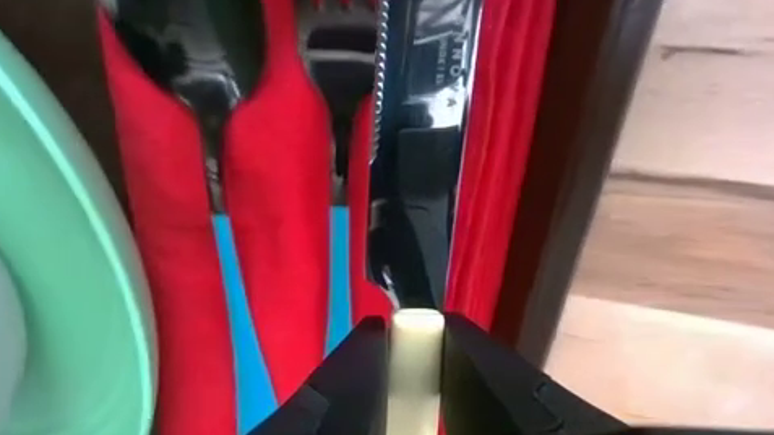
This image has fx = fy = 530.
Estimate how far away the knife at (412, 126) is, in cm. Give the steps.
True span ~ 1.5 cm
Endpoints: (375, 123), (464, 131)
Span in the image = sqrt((464 - 375)**2 + (131 - 123)**2) = 89 px
Depth = focal length * true span / span in the image = 530 * 1.5 / 89 = 8.9 cm
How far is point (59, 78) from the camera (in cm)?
16.0
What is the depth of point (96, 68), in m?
0.156
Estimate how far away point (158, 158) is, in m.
0.153
